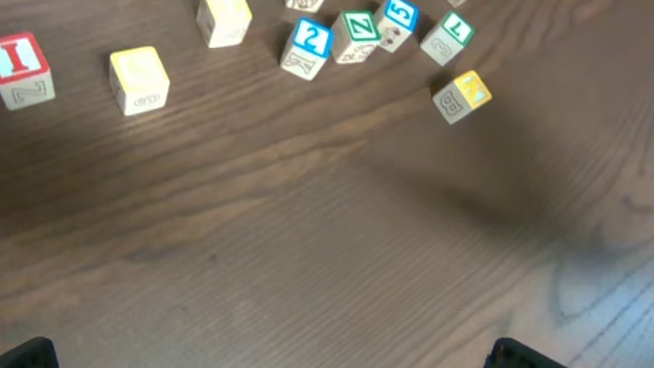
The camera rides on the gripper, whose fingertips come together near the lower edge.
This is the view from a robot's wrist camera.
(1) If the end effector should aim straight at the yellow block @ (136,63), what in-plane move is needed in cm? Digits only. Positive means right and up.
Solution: [-8.5, +3.0]
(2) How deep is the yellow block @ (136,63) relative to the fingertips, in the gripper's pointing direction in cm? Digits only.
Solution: 22.5
